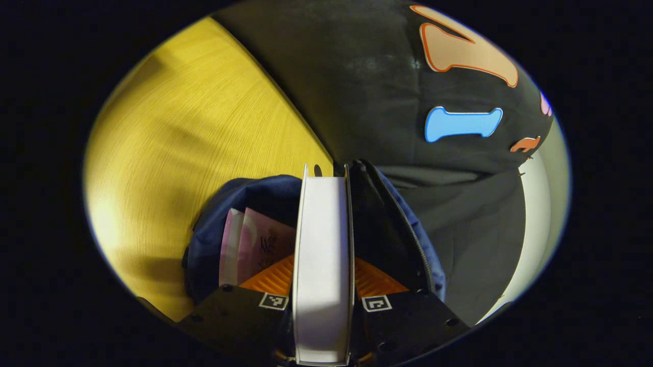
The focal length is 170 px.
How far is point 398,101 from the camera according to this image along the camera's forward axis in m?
0.282

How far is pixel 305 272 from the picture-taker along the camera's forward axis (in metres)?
0.090

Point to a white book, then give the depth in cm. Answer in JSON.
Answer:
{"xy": [323, 255], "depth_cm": 9.9}

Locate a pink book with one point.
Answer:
(255, 244)

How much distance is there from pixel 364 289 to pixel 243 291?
0.070 metres

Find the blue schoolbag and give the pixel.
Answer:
(245, 196)

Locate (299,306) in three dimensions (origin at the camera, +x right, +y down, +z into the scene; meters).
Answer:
(-0.016, 0.081, 0.072)

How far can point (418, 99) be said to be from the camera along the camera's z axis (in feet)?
0.859

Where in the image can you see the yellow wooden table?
(194, 142)

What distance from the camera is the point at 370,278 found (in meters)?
0.089

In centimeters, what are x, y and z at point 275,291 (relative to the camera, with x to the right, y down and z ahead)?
(-3.0, 7.0, 7.4)

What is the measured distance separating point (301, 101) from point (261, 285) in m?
0.394

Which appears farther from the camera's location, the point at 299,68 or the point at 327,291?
the point at 299,68

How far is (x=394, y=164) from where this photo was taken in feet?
1.768

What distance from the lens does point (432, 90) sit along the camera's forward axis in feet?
0.748

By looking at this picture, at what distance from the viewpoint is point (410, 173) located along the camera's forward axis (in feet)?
1.834

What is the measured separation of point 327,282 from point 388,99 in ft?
1.204

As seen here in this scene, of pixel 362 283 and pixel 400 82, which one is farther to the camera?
pixel 400 82

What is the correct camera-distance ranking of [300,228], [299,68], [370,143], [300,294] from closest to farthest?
[300,294]
[300,228]
[299,68]
[370,143]

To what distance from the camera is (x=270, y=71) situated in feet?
0.872

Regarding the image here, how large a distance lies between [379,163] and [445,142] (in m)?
0.245
